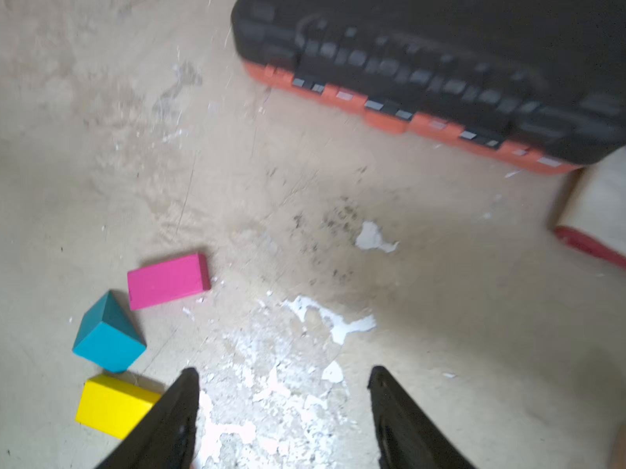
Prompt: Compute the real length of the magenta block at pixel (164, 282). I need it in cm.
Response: 6 cm end to end.

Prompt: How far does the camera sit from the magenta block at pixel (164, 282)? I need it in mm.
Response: I'd say 206 mm.

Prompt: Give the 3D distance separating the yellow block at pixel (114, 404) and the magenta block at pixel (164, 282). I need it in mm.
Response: Close to 88 mm.

